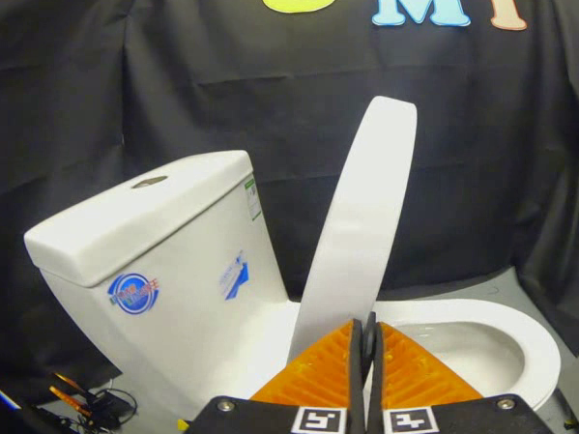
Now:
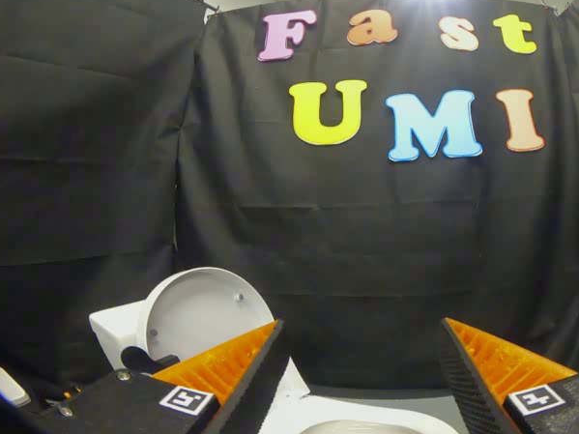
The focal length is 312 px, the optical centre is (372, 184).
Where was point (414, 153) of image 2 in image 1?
[400, 18]
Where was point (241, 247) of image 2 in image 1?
[202, 132]
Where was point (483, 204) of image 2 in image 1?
[469, 75]
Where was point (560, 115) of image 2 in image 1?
[539, 8]
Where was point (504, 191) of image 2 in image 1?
[492, 62]
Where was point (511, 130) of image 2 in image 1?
[495, 10]
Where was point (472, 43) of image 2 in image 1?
out of view
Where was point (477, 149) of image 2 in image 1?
[466, 20]
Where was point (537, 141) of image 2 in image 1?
[521, 23]
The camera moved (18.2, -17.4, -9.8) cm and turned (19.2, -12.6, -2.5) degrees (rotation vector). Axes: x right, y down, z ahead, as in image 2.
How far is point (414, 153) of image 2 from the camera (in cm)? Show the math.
Same point in image 1: (400, 18)
Lens distortion: too large to triangulate
Estimated depth: about 119.4 cm
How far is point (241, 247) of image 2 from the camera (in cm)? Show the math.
Same point in image 1: (202, 132)
Lens distortion: too large to triangulate
Estimated depth: about 118.5 cm
